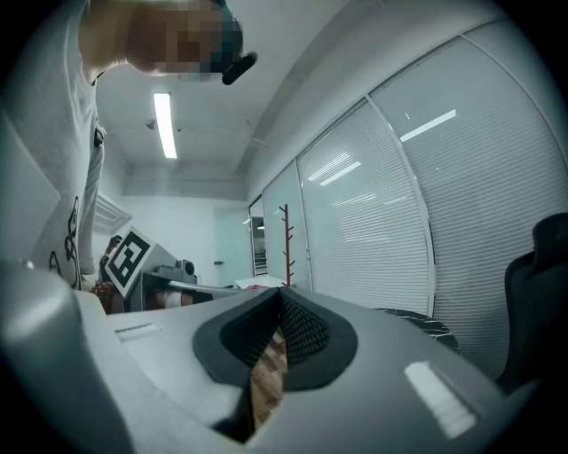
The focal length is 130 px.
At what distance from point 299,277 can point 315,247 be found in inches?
20.14

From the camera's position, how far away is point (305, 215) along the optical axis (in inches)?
62.82

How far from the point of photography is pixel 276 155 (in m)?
2.223

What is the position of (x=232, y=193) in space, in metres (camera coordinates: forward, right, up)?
(3.514, -1.437, 0.835)

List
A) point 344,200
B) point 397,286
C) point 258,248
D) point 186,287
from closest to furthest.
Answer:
point 186,287 → point 397,286 → point 344,200 → point 258,248

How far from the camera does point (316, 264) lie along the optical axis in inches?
56.41

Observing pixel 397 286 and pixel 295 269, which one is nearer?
pixel 397 286

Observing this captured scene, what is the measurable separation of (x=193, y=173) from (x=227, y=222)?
1664 millimetres

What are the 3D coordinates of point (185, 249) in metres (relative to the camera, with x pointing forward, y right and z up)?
(2.698, -2.324, -0.604)

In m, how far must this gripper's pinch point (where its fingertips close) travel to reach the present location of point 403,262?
1.045

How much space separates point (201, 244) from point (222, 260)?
2.117 feet

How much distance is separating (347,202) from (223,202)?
10.316ft

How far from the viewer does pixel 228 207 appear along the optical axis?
340.2 cm

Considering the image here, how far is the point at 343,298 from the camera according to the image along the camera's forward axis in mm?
1099

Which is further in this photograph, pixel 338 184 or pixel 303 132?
pixel 303 132

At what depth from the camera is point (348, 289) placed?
1.074 m

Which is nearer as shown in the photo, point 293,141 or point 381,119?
point 381,119

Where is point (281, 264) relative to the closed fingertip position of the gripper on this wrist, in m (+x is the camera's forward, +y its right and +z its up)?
(1.952, -0.030, -0.591)

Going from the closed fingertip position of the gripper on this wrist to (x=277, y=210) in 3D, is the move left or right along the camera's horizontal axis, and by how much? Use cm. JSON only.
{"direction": "left", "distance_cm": 10.6}

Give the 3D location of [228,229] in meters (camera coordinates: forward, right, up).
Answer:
(3.293, -1.429, -0.136)

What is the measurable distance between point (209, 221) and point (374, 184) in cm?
338.4

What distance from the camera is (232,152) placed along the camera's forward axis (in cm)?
296.8

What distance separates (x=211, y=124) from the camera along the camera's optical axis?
2.008m

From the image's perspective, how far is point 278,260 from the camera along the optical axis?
2152 millimetres

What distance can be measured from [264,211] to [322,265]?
5.455ft

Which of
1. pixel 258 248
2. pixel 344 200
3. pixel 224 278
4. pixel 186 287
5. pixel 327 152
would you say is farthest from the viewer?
pixel 258 248

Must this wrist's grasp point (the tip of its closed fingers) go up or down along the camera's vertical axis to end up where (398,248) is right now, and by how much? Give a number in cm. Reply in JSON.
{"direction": "down", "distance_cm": 12.0}
